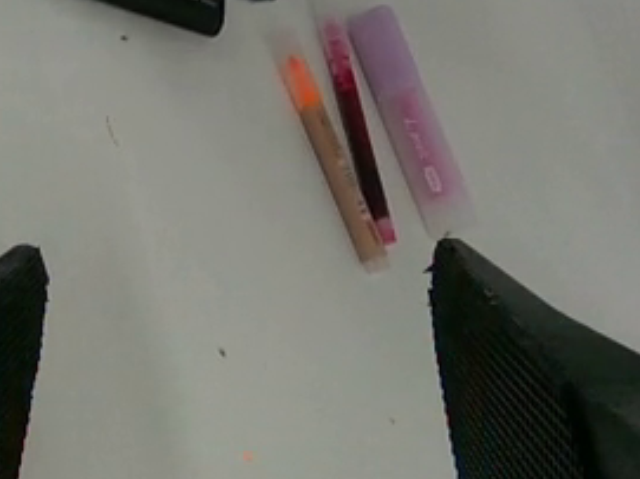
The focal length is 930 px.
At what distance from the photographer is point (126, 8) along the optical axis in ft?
1.25

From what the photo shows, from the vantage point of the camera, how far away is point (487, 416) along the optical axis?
119 mm

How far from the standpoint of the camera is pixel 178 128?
1.255ft

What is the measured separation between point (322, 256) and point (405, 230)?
51 mm

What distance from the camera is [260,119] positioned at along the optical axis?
16.13 inches

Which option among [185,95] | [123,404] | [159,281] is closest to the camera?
[123,404]

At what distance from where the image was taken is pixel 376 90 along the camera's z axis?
45.0 centimetres

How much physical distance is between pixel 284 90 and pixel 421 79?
0.290ft

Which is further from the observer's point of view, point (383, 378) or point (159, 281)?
point (383, 378)

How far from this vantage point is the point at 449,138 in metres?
0.47

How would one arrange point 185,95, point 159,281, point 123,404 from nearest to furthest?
1. point 123,404
2. point 159,281
3. point 185,95

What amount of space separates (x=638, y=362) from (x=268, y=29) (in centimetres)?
35.1

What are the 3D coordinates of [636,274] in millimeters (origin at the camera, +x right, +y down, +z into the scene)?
(171, 18, 523)

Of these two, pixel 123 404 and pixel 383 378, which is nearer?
pixel 123 404

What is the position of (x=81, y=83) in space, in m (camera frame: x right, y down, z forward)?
(-0.096, -0.063, 0.364)

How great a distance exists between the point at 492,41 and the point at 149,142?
0.767 feet

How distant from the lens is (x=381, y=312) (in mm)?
413

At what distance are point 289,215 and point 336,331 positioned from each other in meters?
0.05

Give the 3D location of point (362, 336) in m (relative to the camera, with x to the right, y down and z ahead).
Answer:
(0.017, 0.040, 0.404)

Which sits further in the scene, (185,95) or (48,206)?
(185,95)

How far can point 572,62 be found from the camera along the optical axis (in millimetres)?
558

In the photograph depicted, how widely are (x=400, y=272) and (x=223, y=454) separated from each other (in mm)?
124

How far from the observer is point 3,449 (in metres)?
0.12
